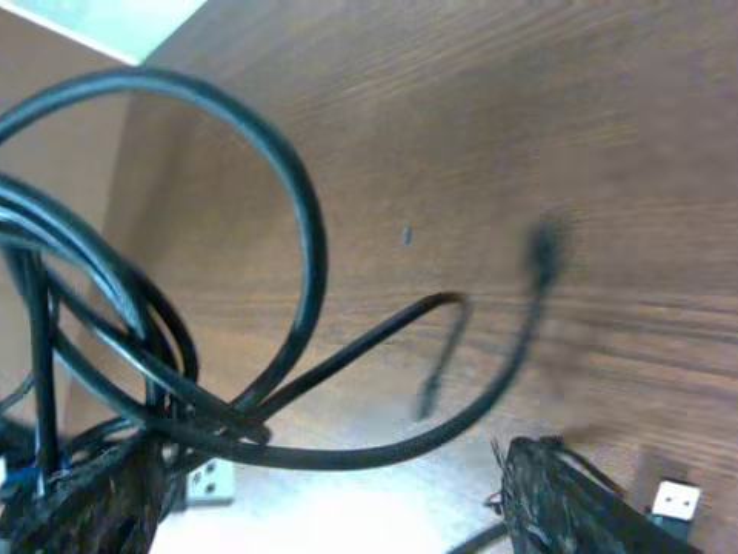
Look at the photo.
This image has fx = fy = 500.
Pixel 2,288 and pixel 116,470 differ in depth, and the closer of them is pixel 116,470.
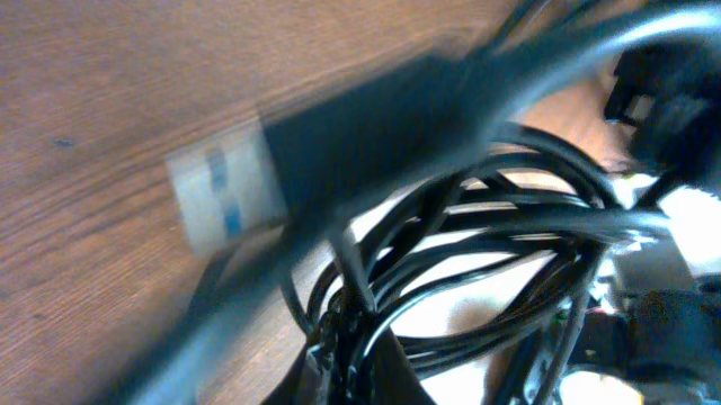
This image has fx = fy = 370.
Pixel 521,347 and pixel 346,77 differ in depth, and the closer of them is pixel 346,77.
